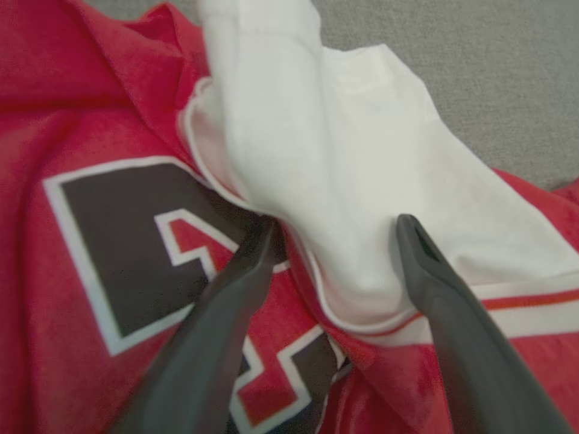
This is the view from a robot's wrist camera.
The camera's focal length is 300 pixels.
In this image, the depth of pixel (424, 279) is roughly 7.8 cm.
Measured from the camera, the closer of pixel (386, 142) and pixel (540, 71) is pixel (386, 142).
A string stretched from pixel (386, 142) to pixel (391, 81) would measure 3.2 cm.
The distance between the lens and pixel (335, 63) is 11.9 cm.
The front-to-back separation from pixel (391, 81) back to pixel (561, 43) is 6.8 cm.
